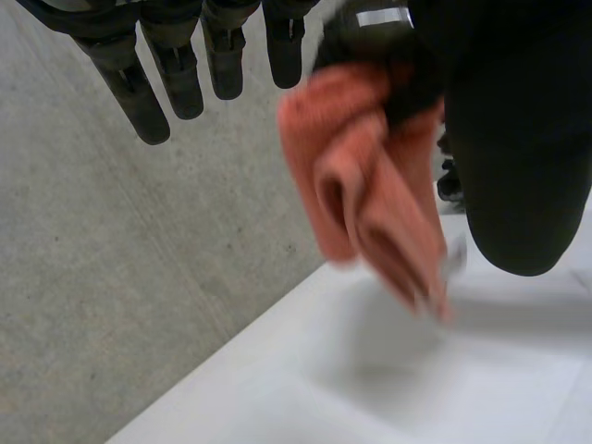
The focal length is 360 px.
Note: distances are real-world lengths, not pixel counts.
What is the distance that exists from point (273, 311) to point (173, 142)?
0.375 m

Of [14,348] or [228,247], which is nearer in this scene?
[14,348]

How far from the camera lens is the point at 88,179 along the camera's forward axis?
59.9 cm

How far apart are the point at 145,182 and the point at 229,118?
8.41 inches

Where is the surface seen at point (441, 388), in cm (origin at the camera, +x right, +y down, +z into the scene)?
(13.4, 15.1, 33.3)

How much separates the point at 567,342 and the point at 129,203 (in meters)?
0.630

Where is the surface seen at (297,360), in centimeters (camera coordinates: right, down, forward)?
(0.1, 18.7, 50.1)

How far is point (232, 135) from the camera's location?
28.94 inches

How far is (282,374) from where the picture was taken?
0.489m

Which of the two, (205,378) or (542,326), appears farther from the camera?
(205,378)

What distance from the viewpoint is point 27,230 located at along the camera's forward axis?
0.552m

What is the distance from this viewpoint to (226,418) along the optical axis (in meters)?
0.462

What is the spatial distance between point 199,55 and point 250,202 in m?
0.305

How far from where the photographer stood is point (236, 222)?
726 mm

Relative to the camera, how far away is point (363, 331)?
0.483 m

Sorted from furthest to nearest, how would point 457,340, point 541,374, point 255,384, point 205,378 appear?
1. point 205,378
2. point 255,384
3. point 457,340
4. point 541,374

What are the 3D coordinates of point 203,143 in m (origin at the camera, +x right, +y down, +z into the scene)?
(-0.180, -0.158, 0.704)

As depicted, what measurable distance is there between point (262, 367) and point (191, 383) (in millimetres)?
160

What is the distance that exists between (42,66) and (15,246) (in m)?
0.291

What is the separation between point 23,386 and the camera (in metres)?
0.536

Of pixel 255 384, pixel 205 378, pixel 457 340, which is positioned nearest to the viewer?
pixel 457 340

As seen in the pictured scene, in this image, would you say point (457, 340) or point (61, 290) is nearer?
point (457, 340)

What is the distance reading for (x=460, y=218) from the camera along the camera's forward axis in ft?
2.103
